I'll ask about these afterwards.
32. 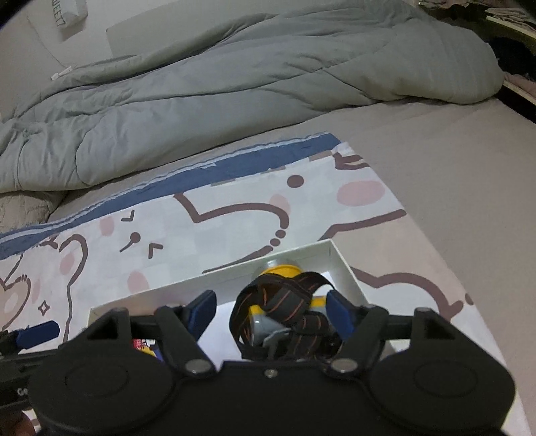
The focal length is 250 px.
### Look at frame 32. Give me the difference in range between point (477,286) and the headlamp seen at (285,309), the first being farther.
40 mm

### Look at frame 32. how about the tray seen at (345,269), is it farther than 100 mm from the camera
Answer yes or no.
Yes

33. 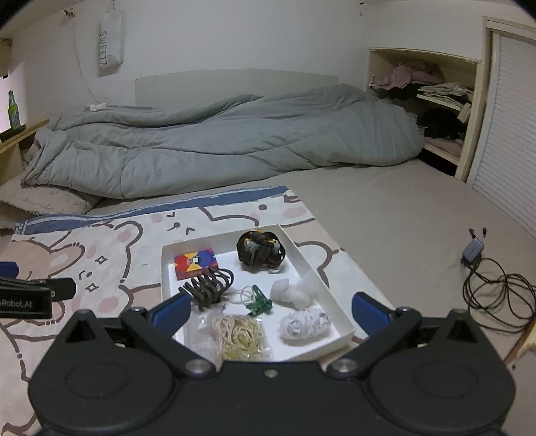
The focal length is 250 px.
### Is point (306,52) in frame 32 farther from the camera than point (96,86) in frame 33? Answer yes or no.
No

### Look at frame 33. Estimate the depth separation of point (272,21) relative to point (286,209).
305 mm

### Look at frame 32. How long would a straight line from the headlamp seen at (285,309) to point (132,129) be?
502 mm

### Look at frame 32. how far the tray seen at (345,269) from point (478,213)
266 mm

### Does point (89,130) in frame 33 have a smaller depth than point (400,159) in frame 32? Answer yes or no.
No

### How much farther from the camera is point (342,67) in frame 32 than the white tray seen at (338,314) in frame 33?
88 mm

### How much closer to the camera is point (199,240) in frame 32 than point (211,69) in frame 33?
767 mm

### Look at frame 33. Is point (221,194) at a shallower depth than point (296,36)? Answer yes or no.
Yes

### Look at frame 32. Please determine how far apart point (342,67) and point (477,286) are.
519 mm

